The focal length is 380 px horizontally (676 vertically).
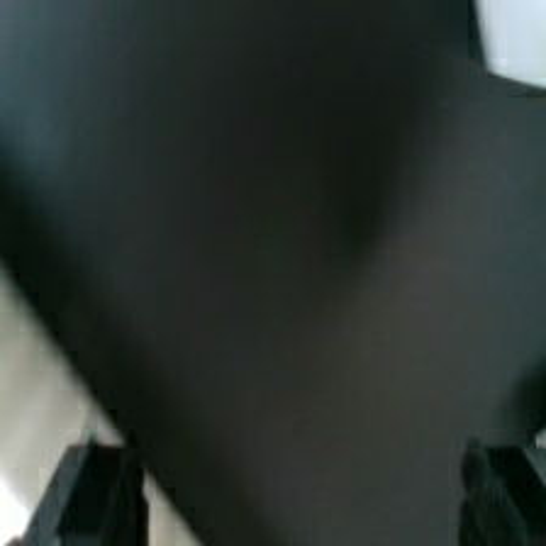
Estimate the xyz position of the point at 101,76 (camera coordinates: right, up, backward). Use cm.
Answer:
(-4.7, 2.9, -10.3)

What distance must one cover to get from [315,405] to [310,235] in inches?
1.29

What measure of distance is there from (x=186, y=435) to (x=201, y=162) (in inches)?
1.99

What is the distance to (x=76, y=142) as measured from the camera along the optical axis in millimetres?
106

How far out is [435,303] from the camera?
122 mm

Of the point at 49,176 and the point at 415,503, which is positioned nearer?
the point at 49,176

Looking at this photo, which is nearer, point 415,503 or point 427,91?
point 427,91

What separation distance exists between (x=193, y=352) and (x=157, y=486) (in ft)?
0.099

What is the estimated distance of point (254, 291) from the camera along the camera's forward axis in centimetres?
11.7

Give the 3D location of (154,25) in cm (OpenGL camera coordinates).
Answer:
(-3.2, 3.6, -10.2)

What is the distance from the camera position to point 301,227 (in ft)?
0.376

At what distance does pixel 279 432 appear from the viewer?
0.415 feet

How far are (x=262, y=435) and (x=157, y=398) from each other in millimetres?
34

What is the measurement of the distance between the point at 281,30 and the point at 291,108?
1.2cm

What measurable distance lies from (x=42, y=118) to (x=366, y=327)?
0.099 metres

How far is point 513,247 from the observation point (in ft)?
0.395

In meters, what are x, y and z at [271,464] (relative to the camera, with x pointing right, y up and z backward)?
(-0.002, -0.037, -0.129)

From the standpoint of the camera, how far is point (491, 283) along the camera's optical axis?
0.400ft

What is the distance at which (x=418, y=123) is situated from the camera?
0.364 ft

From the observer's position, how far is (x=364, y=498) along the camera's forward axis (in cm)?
13.4
